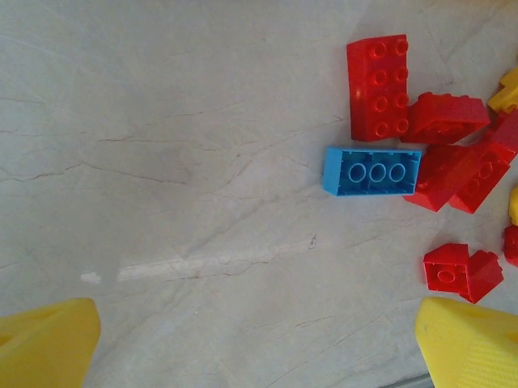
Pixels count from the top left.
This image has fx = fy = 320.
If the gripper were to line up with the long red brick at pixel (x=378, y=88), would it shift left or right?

Right.

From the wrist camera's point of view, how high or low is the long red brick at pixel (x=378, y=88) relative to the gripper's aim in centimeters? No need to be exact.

5 centimeters up.

